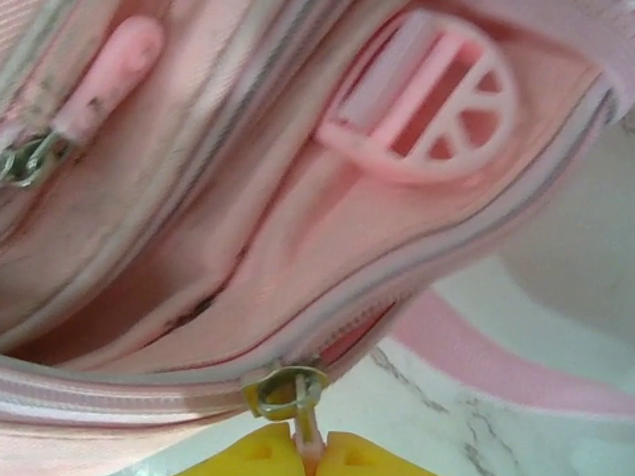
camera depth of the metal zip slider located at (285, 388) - 3.5 inches
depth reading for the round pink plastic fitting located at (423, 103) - 3.9 inches
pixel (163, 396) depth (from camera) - 3.3 inches
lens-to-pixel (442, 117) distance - 3.8 inches
